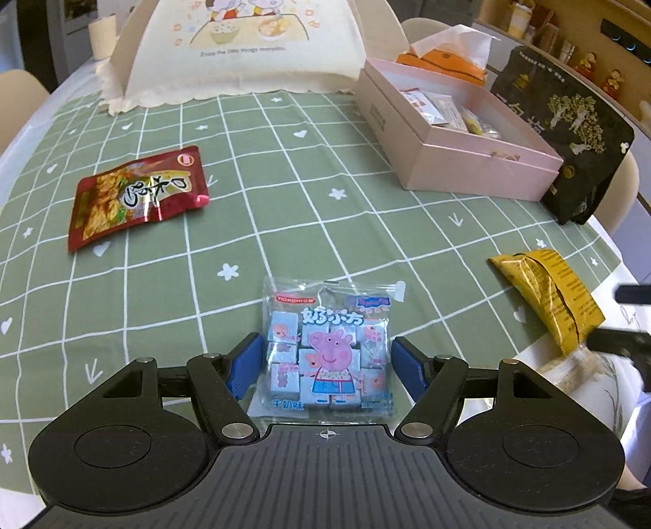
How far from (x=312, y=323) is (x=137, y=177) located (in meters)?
0.188

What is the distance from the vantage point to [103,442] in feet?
0.149

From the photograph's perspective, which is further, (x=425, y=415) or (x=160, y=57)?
(x=160, y=57)

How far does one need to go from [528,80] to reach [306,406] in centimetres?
46.6

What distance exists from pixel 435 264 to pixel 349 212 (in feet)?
0.253

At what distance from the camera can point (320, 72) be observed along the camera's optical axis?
36.0cm

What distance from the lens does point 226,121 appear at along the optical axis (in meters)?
0.298

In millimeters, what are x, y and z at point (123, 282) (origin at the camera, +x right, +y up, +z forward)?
(-134, -9, 169)

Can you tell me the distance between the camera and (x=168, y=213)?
0.201 m

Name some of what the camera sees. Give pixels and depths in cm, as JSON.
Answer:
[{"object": "cloth", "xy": [285, 183], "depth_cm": 24.5}, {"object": "Peppa pack", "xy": [328, 350], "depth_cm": 14.1}]

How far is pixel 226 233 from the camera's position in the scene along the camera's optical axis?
0.674ft

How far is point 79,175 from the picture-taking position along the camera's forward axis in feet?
0.733

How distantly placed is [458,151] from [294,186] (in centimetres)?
14.3

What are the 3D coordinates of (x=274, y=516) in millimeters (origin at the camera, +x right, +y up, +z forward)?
(-9, -41, 37)

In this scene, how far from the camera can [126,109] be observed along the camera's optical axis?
0.304 metres

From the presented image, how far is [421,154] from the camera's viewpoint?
0.757 ft

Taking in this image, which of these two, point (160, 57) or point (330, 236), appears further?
point (160, 57)

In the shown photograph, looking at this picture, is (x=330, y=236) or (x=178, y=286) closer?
(x=178, y=286)
